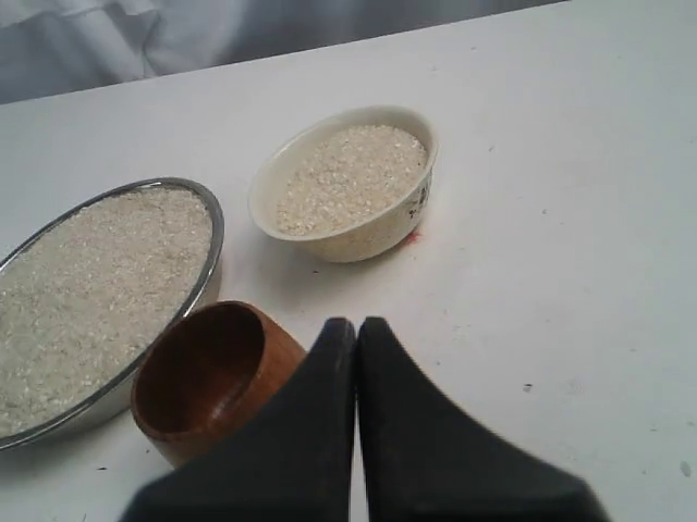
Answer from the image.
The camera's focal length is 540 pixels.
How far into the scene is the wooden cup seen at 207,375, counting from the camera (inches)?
~10.8 in
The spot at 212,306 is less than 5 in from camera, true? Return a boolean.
False
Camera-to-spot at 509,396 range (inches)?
~10.2 in
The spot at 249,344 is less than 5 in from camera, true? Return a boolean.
False
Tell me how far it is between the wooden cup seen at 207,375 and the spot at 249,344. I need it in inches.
~1.1 in
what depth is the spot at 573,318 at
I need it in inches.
~10.9 in
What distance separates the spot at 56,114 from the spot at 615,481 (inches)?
~31.3 in
